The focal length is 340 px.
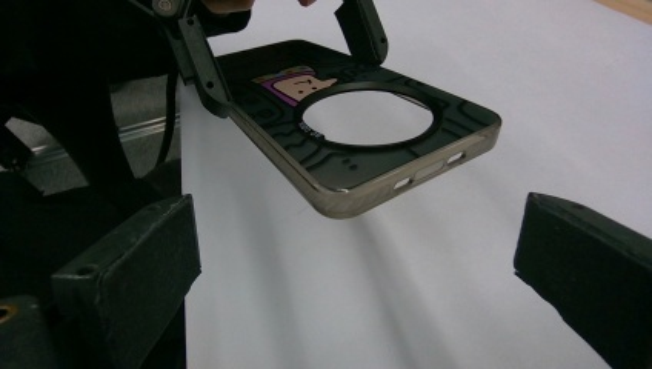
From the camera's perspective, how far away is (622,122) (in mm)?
268

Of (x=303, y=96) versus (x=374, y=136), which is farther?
(x=374, y=136)

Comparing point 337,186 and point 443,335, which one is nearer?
point 337,186

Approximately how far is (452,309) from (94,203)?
31.4 cm

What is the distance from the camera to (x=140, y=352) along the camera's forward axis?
0.212ft

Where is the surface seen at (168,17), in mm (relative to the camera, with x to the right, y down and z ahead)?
(-64, -68, 135)

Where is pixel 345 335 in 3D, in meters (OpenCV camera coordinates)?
(0.011, 0.082, 0.181)

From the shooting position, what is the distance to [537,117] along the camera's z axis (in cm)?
28.0

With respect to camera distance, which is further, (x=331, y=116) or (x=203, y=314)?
(x=331, y=116)

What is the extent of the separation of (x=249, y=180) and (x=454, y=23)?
0.315m

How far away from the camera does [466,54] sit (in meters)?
0.352

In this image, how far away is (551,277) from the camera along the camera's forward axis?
0.082 meters

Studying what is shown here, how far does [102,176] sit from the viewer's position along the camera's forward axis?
445 mm

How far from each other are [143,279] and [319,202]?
46mm

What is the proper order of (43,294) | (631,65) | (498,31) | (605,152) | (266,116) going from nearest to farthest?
(266,116)
(43,294)
(605,152)
(631,65)
(498,31)

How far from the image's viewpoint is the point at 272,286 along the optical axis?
7.98 inches

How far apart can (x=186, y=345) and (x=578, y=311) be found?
18.5 cm

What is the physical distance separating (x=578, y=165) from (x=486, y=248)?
10.7 centimetres

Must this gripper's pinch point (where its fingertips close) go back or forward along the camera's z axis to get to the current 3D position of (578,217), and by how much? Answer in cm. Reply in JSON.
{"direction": "back", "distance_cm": 3.6}

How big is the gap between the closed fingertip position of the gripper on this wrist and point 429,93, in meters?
0.062

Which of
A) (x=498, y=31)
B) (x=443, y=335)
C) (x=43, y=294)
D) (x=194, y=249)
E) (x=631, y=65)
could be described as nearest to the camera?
(x=194, y=249)

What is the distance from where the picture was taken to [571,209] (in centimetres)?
7.9

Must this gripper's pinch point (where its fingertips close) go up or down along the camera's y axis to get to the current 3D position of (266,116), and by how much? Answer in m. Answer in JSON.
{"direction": "up", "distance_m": 0.033}

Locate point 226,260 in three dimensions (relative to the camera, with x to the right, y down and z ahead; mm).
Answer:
(-64, 50, 217)

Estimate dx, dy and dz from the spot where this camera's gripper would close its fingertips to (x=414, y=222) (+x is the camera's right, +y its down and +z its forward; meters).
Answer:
(0.051, 0.019, 0.111)

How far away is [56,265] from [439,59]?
38.0cm

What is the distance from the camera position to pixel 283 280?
0.205 metres
